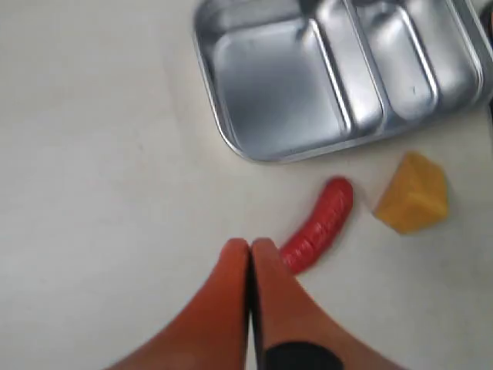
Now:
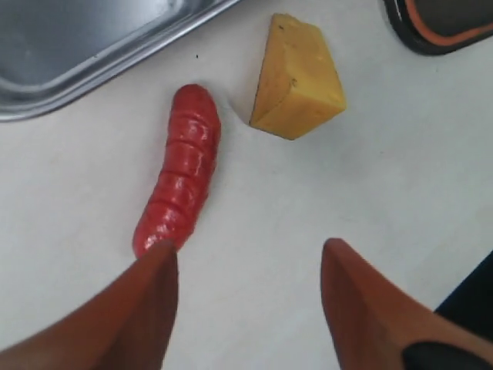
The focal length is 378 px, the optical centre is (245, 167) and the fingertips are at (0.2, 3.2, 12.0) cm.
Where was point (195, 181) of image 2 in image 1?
[327, 232]
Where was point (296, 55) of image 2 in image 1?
[418, 177]
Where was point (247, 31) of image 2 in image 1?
[386, 157]
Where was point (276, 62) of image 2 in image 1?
[402, 178]
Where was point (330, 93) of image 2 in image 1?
[437, 204]
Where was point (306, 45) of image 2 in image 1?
[427, 173]
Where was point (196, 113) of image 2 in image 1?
[341, 192]
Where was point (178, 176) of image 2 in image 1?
[318, 224]
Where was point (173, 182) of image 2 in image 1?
[314, 227]
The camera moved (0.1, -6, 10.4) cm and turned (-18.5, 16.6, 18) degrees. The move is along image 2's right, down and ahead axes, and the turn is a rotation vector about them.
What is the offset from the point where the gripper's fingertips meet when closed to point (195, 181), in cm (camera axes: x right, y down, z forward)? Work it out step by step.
Same point in image 1: (327, 232)
Lens distortion: small
Corrected for the turn = (327, 232) rotated by (18.5, -16.6, -18) degrees = (214, 99)
Parallax in y = 99 - 181 = -82 px
Pixels from centre = 99 - 167 = -68 px
Depth = (focal length × move down - pixels from centre × move ahead) / parallax = (378 × (-6) - (-68) × 10.4) / (-82) = (-2268 - (-707.2)) / (-82) = -1560.8 / (-82) = 19.0 cm
Right of the camera = (x - centre x) × depth / focal length = (195 - 245) × 19.0 / 378 = -2.5 cm
Down from the camera = (y - centre y) × depth / focal length = (181 - 167) × 19.0 / 378 = 0.7 cm
Offset = (right, down, depth) - fingertips = (-2.5, 0.7, 19.0) - (0.2, 3.2, 12.0) = (-2.7, -2.5, 7.0) cm
Between the fingers? no
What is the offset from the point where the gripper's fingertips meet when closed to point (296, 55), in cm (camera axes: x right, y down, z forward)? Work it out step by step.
Same point in image 1: (418, 177)
Lens distortion: small
Corrected for the turn = (418, 177) rotated by (18.5, -16.6, -18) degrees = (281, 20)
Parallax in y = 20 - 55 = -35 px
Pixels from centre = 20 - 167 = -147 px
Depth = (focal length × move down - pixels from centre × move ahead) / parallax = (378 × (-6) - (-147) × 10.4) / (-35) = (-2268 - (-1528.8)) / (-35) = -739.2 / (-35) = 21.1 cm
Right of the camera = (x - centre x) × depth / focal length = (296 - 245) × 21.1 / 378 = 2.8 cm
Down from the camera = (y - centre y) × depth / focal length = (55 - 167) × 21.1 / 378 = -6.3 cm
Offset = (right, down, depth) - fingertips = (2.8, -6.3, 21.1) - (0.2, 3.2, 12.0) = (2.6, -9.5, 9.1) cm
Between the fingers? no
